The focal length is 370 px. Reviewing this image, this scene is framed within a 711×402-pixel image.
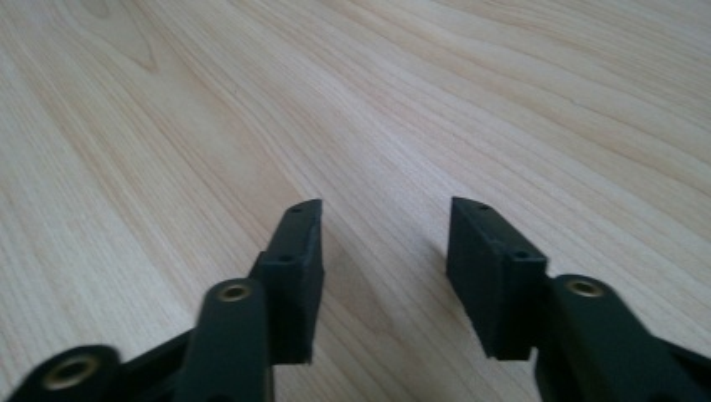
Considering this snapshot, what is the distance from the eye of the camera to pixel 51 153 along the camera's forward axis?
0.133 m

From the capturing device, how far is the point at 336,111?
0.139m

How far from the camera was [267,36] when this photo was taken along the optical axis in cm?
16.1

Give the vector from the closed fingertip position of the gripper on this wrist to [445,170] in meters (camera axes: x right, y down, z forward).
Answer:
(0.022, -0.017, 0.014)

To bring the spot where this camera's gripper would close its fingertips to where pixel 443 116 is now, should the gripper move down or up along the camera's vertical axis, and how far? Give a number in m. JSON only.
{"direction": "up", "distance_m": 0.038}

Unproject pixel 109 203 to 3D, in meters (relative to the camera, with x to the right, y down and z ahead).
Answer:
(-0.083, 0.001, 0.122)

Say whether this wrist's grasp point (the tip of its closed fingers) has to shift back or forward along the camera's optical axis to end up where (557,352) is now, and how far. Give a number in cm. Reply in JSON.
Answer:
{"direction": "back", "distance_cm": 5.0}

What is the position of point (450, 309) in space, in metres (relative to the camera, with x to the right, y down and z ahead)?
(0.027, 0.031, 0.103)

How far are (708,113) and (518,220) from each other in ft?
0.305

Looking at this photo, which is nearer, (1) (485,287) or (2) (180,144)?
(1) (485,287)

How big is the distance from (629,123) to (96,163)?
197mm

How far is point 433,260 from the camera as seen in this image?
11.1 centimetres

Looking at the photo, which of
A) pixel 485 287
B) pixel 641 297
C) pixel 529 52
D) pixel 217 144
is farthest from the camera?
pixel 529 52

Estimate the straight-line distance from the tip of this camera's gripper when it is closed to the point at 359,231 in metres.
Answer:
0.009

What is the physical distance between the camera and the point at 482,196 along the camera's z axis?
121 mm

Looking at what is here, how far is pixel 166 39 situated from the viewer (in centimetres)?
16.2

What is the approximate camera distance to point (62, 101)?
0.145m

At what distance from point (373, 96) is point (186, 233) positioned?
3.30 inches

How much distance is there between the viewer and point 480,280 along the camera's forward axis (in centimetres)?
7.4

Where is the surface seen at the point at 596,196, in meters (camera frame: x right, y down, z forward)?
(0.080, -0.001, 0.120)

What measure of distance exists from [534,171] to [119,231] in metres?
0.139

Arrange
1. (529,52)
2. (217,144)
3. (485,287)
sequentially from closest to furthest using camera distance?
(485,287)
(217,144)
(529,52)

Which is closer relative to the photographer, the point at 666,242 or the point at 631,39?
the point at 666,242

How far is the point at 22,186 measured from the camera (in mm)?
126

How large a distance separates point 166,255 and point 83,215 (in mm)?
35

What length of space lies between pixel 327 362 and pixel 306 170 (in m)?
0.062

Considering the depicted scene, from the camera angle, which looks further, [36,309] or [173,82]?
[173,82]
